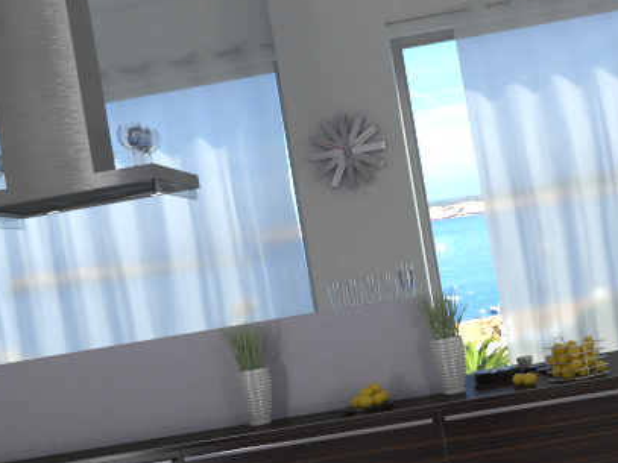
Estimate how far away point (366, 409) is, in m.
5.825
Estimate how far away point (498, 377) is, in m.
6.220
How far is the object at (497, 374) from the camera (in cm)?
623.0
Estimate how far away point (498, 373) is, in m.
6.220
